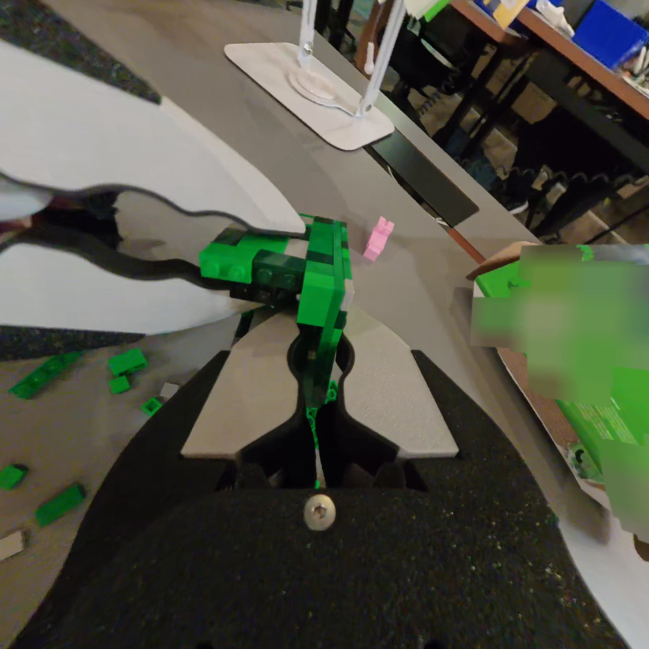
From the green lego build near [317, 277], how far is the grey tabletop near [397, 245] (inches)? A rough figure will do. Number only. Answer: 9
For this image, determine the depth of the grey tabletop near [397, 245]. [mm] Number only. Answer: 303
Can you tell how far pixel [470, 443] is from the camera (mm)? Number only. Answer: 66
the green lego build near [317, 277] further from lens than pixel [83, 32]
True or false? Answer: False.
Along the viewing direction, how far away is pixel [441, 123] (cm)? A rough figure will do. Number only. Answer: 240
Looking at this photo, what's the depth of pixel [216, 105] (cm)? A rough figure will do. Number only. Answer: 31
